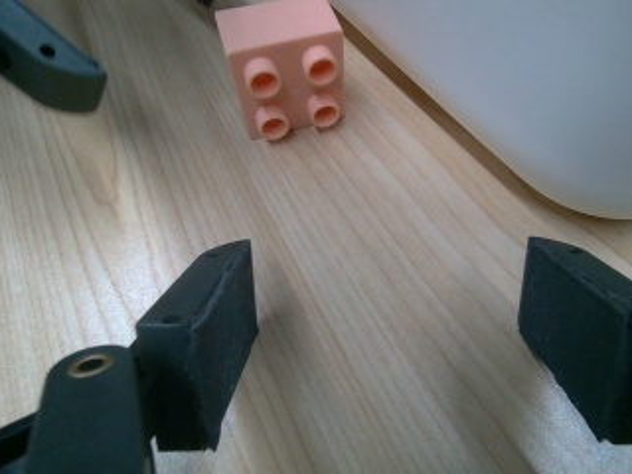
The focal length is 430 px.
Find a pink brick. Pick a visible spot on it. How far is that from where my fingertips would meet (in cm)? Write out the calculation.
Where the fingertips would meet: at (386, 262), depth ≈ 11.2 cm
Pink brick: at (281, 34), depth ≈ 11.4 cm
Forward = object depth − fingertip depth = 11.4 − 11.2 = 0.2 cm
Right of the fingertips ≈ -2.8 cm
Down from the fingertips ≈ -6.0 cm
Total distance = √(forward² + right² + down²) = √(0.2² + (-2.8)² + (-6.0)²) = 6.6 cm
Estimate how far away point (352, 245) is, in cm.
11.7
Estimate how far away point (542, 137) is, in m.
0.102
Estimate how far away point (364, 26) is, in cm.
14.4
